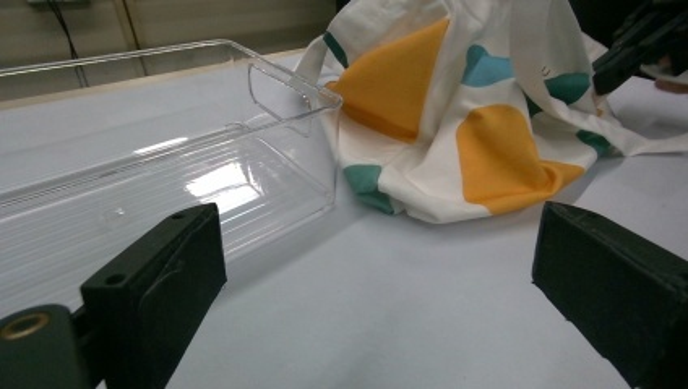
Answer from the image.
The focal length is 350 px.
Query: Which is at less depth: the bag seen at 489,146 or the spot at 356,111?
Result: Measured from the camera, the closer of the bag seen at 489,146 and the spot at 356,111 is the bag seen at 489,146.
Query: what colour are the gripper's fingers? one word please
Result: black
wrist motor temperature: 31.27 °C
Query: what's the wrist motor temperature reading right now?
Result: 31.27 °c
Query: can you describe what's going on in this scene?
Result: a gripper's two dark jaws are open over a pale tabletop. there's a see-through bin on the left and a patterned fabric bag slumped behind it to the right. another dark mechanical-looking part pokes in at the top right.
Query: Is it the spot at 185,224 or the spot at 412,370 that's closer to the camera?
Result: In this photo, of the spot at 185,224 and the spot at 412,370, the one closer to the camera is the spot at 185,224.
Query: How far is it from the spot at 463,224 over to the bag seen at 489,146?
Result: Going straight from the spot at 463,224 to the bag seen at 489,146 covers 5.9 centimeters.
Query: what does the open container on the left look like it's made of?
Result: it looks like it's made of clear plastic.
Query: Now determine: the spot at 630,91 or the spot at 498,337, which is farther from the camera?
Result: Of the spot at 630,91 and the spot at 498,337, the camera is farther from the spot at 630,91.
